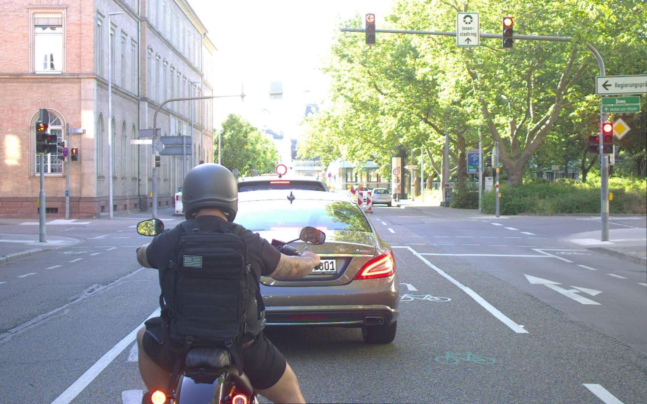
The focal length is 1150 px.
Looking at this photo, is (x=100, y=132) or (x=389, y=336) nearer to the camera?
(x=389, y=336)

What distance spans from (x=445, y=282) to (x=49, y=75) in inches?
1335

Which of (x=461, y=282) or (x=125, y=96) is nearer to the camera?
(x=461, y=282)

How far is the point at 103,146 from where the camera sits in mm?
48303

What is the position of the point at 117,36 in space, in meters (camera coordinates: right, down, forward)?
(-9.07, -7.13, 51.31)

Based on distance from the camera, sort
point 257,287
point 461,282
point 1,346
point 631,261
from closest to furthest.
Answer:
point 257,287 → point 1,346 → point 461,282 → point 631,261

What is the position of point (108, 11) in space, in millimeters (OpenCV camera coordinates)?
(-9071, -7914, 49280)

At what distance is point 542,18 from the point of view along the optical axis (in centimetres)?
4859

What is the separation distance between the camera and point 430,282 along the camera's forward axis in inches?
694

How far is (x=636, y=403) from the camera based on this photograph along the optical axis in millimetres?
8009

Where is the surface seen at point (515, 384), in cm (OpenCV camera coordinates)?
(149, 143, 889)

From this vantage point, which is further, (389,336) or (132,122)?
(132,122)

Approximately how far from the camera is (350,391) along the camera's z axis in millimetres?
8491

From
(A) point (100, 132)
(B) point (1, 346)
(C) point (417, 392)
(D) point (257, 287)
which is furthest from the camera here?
(A) point (100, 132)

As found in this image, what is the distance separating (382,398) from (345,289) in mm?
1654

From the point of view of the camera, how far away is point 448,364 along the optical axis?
9.71m

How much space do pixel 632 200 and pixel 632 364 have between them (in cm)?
4344

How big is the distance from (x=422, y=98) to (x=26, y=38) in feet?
102

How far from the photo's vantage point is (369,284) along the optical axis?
32.2 ft

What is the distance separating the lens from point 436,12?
52.5m

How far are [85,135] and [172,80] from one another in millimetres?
19757

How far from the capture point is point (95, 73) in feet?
158

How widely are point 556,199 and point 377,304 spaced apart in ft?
149
